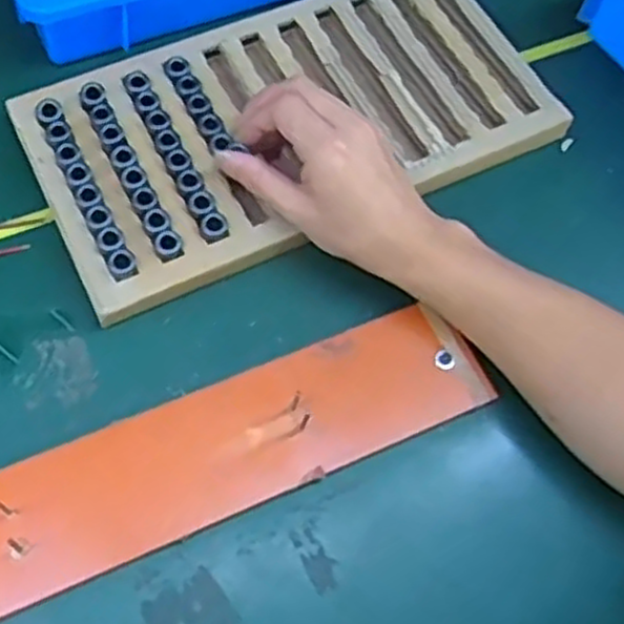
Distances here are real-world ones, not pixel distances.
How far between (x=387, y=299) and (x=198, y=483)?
158 mm

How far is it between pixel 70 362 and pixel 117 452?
0.064 meters

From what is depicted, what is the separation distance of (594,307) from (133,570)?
0.291 m

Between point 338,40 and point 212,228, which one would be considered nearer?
point 212,228

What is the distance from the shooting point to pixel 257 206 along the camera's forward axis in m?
0.520

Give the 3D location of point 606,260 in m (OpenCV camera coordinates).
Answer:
(0.200, -0.038, 0.590)

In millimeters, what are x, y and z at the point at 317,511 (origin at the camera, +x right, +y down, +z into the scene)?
(2, 109, 480)

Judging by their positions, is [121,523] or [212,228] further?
[212,228]

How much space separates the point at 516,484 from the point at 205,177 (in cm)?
25.5

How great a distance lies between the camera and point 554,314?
48.3 centimetres

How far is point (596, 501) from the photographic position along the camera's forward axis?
1.627ft

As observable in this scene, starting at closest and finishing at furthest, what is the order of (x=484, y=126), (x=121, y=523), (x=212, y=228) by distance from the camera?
(x=121, y=523)
(x=212, y=228)
(x=484, y=126)

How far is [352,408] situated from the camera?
49.3 cm

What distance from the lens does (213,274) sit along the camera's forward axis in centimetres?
50.6

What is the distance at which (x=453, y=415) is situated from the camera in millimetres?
506

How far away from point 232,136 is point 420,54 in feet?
0.523

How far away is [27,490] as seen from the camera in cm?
44.8

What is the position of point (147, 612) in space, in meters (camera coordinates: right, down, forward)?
(-0.087, 0.155, 0.447)

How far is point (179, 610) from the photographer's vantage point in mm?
451

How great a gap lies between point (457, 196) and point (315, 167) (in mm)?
144

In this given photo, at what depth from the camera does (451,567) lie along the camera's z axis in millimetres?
480

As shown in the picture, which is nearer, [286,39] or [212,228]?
[212,228]

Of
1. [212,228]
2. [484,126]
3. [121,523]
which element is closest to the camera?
[121,523]
